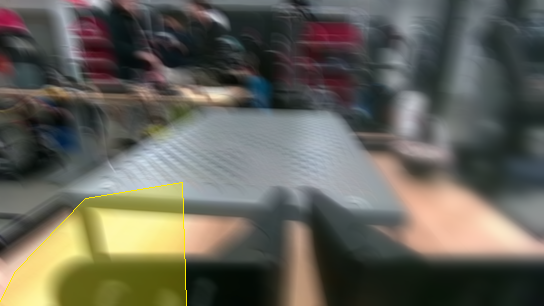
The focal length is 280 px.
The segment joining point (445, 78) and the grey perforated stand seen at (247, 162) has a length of 65.2 cm.
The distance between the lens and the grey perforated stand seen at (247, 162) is 24.8 cm.
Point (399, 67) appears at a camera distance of 384.2 cm.
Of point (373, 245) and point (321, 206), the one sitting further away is point (321, 206).
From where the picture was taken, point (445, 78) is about 67.7 cm away.
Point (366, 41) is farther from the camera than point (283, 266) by 432.2 cm.
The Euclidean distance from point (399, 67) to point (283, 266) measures 435.7 cm.
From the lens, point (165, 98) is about 203.9 cm away.
